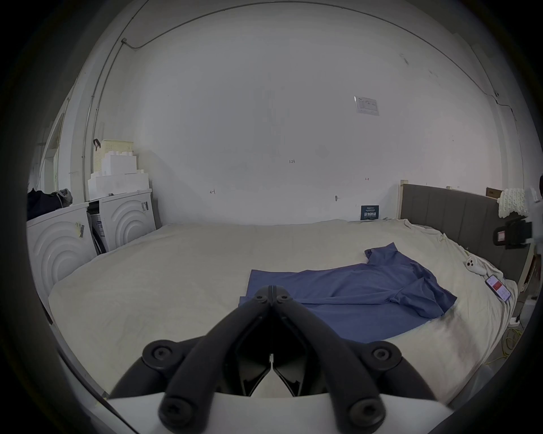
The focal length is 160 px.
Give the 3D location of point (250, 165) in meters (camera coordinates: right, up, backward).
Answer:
(-0.165, 0.392, -1.165)

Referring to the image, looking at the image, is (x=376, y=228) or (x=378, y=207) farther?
(x=378, y=207)

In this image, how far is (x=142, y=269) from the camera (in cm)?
51.2

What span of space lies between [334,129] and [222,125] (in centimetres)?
87.2

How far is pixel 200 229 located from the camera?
1059 mm

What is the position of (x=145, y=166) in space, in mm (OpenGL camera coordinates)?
(-1261, 509, -1222)

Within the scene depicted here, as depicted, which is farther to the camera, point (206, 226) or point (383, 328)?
point (206, 226)

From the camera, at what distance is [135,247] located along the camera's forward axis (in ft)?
2.36

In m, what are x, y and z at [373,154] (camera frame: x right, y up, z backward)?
(0.819, 0.507, -1.062)

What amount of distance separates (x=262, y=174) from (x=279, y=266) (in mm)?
789

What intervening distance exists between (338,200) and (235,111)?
1.07 meters

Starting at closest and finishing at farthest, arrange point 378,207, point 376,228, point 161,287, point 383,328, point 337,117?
point 383,328 < point 161,287 < point 376,228 < point 337,117 < point 378,207

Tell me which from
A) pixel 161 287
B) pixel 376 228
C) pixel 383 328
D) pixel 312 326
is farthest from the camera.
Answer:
pixel 376 228

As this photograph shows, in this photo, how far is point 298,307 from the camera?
8.0 cm

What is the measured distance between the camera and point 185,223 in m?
1.22

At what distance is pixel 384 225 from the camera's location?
93.2 centimetres

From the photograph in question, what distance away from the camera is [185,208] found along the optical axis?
128.7 cm

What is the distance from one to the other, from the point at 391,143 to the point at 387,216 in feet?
2.11

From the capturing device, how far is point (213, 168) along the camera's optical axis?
3.899 feet

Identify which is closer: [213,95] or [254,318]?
[254,318]

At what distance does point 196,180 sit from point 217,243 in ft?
2.28

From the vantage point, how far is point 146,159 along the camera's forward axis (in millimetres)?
1203

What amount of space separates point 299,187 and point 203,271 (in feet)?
2.94
